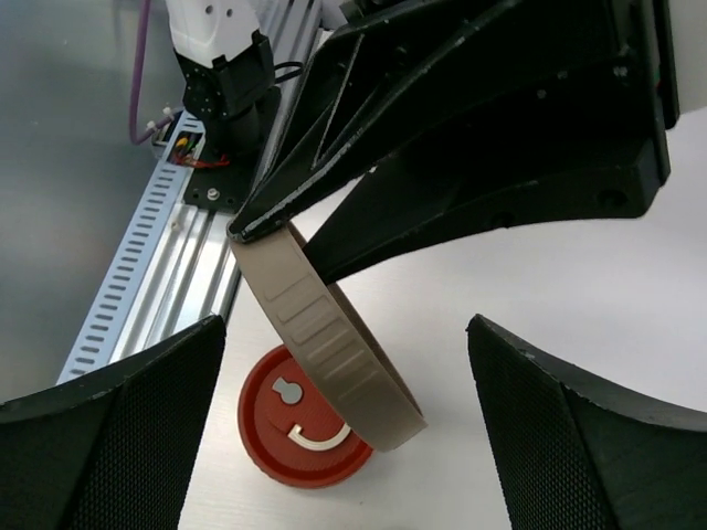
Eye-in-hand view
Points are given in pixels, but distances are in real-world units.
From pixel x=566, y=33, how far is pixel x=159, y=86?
598 millimetres
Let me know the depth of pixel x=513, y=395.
109 millimetres
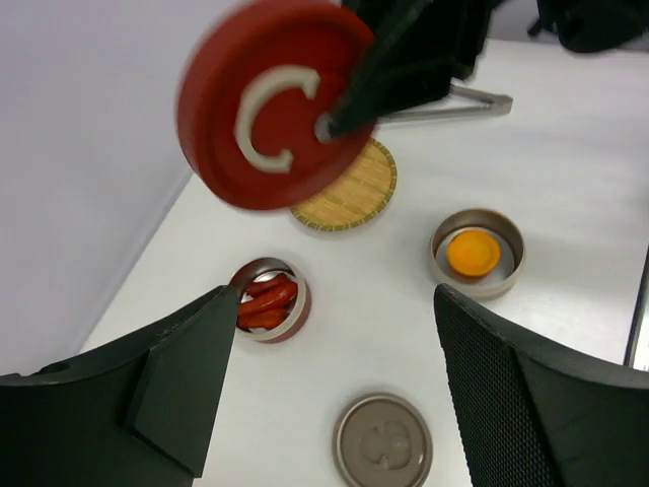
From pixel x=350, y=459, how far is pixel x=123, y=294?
449 millimetres
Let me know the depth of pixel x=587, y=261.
493 millimetres
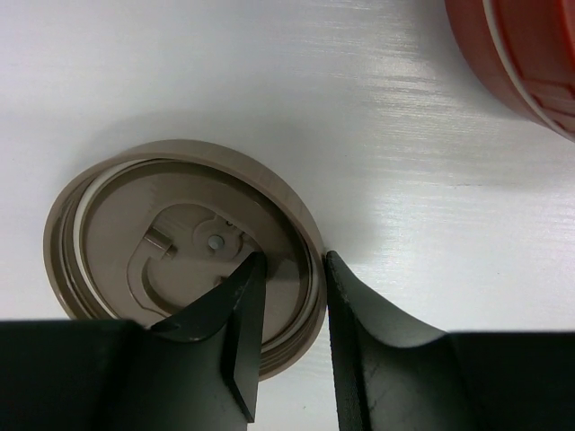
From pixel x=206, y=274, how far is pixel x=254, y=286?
55 millimetres
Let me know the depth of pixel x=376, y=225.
139 millimetres
